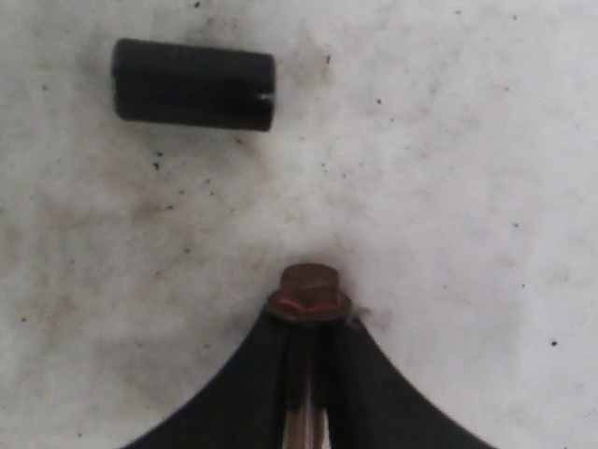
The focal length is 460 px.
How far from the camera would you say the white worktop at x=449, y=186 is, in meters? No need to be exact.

0.13

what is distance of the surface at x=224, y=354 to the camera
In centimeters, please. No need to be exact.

12

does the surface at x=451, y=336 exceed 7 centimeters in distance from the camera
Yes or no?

yes

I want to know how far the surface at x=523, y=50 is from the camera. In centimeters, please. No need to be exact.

13

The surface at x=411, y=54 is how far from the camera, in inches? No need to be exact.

5

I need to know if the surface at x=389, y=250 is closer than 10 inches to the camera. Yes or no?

yes

